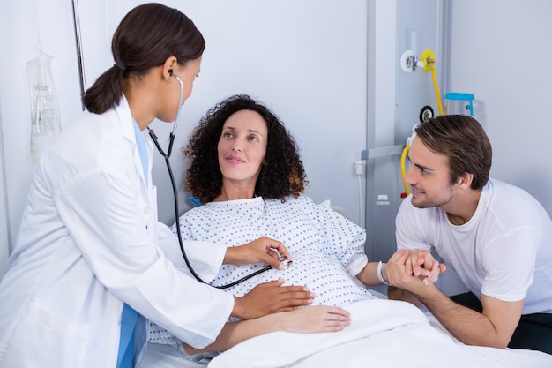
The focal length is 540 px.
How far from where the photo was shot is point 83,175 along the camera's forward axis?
103 centimetres

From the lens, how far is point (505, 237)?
1.55 meters

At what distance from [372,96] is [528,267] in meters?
1.07

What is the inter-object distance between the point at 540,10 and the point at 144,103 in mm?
1703

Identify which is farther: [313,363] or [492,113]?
[492,113]

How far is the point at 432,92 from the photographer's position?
248 cm

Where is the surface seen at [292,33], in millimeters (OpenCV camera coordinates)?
(65, -596, 2145)

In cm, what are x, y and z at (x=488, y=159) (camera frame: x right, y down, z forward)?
(65, -8, 166)

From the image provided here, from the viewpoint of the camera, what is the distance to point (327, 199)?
7.74 feet

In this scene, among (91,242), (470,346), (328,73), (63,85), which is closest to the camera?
(91,242)

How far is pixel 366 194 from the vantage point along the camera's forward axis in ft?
7.98

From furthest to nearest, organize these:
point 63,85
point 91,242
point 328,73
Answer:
point 328,73 > point 63,85 > point 91,242

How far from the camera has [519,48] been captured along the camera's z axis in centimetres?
220

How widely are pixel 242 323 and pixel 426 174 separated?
0.74 m

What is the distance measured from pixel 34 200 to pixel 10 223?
0.49 metres

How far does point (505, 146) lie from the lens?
230cm

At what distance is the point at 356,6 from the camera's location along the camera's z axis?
230 cm

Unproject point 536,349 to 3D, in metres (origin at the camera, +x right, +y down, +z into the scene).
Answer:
(0.82, 0.52, 1.69)

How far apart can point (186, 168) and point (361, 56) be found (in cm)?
93

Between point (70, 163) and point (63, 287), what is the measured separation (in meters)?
0.26

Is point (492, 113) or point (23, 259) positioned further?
point (492, 113)

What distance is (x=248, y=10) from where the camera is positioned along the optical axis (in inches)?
79.0

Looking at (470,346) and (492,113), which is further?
(492,113)
